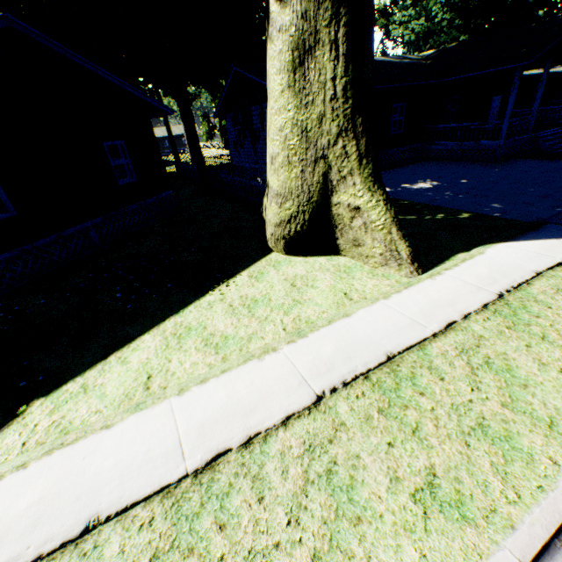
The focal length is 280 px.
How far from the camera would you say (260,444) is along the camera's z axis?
327cm

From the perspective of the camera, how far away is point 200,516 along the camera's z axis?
2.72m

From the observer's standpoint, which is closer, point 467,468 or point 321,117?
point 467,468

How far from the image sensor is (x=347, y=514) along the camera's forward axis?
2596 mm

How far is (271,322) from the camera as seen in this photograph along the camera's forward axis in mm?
5438

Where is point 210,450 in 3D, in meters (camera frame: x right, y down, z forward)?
(-0.83, 1.98, 3.28)

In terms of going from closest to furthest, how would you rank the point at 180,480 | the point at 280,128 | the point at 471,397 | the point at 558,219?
the point at 180,480
the point at 471,397
the point at 280,128
the point at 558,219

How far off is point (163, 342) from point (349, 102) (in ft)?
20.8

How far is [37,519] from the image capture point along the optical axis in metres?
2.88

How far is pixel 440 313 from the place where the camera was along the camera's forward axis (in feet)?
16.1

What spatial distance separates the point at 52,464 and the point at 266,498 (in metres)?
2.67

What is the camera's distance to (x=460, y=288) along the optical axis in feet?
18.0

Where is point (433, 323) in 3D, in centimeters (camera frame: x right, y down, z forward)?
(255, 71, 471)

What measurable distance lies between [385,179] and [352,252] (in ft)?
33.6

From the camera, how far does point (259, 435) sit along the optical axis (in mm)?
3377

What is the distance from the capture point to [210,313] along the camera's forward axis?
6000mm

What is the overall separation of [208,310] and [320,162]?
4.36m

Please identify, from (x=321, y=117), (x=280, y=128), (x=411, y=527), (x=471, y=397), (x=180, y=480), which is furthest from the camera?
(x=280, y=128)

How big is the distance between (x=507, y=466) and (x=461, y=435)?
1.41 ft

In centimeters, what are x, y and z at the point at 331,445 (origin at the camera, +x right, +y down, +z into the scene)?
(57, 185, 316)

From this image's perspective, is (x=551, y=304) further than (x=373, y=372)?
Yes

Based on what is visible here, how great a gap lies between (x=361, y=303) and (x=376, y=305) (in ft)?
0.90

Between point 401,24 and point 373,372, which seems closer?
point 373,372
